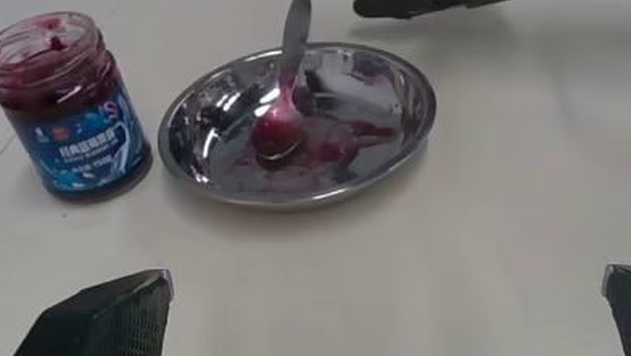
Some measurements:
<question>Would nudging the camera leftward bring the jam jar closer to the middle of the view?
(a) no (b) yes</question>
<answer>b</answer>
<question>Does a leftward nudge carry the jam jar away from the centre or toward the centre of the image?
(a) away from the centre (b) toward the centre</question>
<answer>a</answer>
